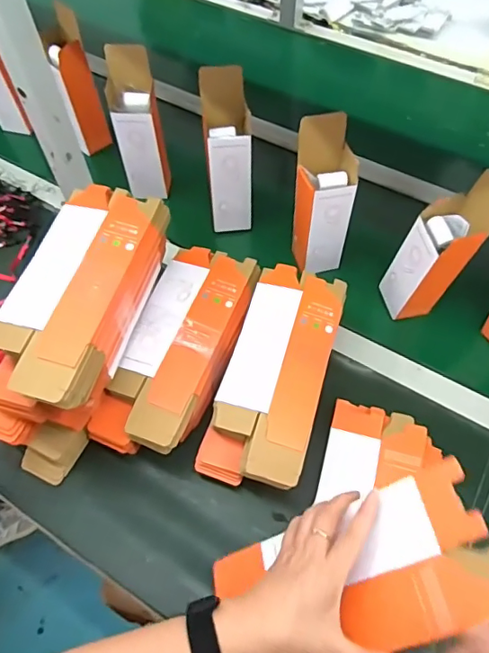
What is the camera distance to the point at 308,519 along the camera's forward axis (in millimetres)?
451

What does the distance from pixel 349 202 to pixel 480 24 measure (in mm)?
789

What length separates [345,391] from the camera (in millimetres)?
675

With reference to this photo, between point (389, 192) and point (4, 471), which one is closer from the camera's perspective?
point (4, 471)

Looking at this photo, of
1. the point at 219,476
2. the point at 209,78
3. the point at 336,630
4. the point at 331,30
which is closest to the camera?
the point at 336,630

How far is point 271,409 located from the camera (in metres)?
0.595

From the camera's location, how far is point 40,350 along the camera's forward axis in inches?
20.88

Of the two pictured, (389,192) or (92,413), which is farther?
(389,192)

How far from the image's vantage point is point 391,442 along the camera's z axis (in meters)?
0.629

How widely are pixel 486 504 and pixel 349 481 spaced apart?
0.182 metres

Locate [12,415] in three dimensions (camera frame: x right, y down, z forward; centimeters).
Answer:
(-25.8, 9.9, 56.5)

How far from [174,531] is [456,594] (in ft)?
1.135

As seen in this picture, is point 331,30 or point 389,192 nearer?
point 389,192

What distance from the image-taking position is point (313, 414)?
23.70 inches

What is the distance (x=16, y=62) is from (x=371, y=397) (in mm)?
624

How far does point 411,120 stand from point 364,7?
373mm

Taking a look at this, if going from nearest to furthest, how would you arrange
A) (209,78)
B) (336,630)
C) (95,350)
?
(336,630) → (95,350) → (209,78)

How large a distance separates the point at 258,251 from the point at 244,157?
0.179 meters

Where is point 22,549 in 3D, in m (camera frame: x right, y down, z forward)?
(-0.571, 0.571, 1.305)

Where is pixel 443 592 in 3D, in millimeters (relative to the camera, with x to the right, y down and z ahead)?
(149, 198, 380)

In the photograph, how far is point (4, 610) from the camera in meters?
1.240

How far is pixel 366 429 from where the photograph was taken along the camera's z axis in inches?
25.31

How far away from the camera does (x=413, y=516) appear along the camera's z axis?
417 mm
